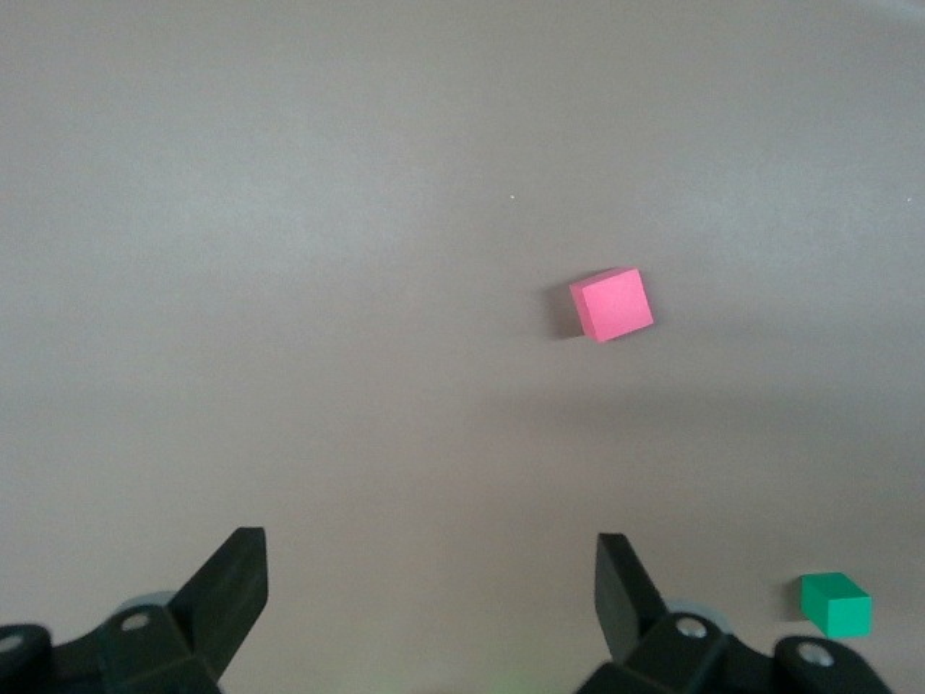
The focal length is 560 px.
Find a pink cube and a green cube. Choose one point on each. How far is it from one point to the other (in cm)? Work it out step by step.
Pink cube: at (612, 302), depth ≈ 56.1 cm
Green cube: at (836, 606), depth ≈ 63.0 cm
Offset across the image ≈ 43.5 cm
Depth offset = 63.0 − 56.1 = 6.9 cm
Total distance = √(offset across the image² + depth offset²) = √(43.5² + 6.9²) = 44.0 cm
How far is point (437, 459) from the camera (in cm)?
64.7
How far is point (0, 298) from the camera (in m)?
0.61
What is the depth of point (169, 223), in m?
0.60
